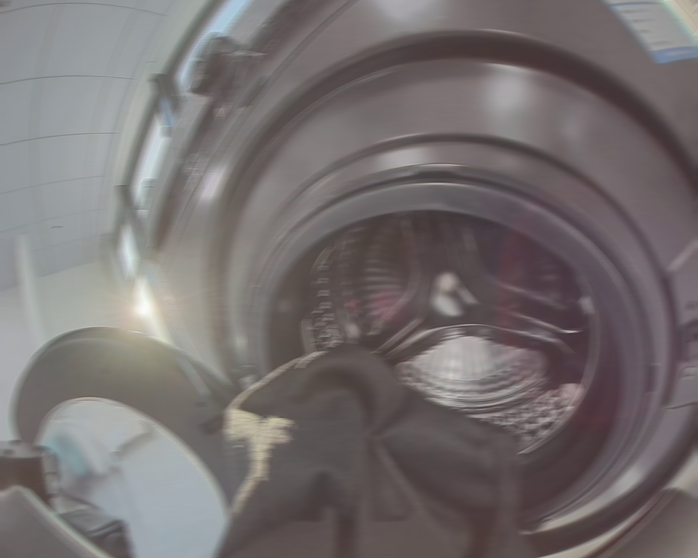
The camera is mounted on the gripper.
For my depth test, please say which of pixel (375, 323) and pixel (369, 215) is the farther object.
pixel (375, 323)
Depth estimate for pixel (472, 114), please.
9.7 cm
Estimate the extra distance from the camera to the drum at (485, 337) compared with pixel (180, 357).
15.3 cm
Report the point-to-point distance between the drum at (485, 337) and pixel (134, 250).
351.0 cm
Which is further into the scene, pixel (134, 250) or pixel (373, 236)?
pixel (134, 250)
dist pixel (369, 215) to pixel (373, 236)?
34.4 cm
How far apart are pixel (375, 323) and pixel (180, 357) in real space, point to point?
36.9 cm
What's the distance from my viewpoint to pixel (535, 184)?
8.9 cm
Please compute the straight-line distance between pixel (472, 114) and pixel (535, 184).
4.4 cm
